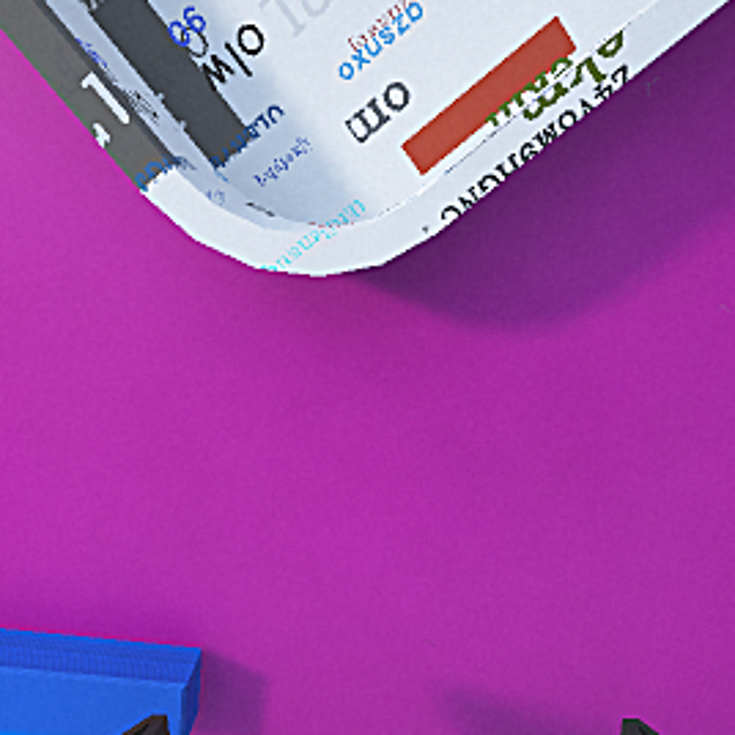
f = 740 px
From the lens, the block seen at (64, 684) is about 7.5 in away.
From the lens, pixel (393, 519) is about 7.7 in away.
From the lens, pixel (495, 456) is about 7.5 in away.
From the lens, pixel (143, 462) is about 7.7 in away.
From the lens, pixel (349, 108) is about 6.8 in away.
